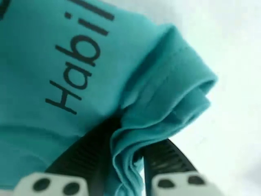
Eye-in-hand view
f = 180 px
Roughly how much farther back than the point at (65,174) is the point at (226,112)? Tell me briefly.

Estimated 3.7 cm.

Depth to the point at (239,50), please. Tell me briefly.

It's roughly 9.5 cm from the lens.

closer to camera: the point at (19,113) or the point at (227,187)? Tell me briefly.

The point at (19,113) sits closer.

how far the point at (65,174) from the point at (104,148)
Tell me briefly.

Roughly 2.5 cm.

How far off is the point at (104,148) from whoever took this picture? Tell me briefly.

Roughly 10.0 cm.

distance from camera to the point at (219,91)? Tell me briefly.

The camera is 10.9 cm from the point at (219,91).

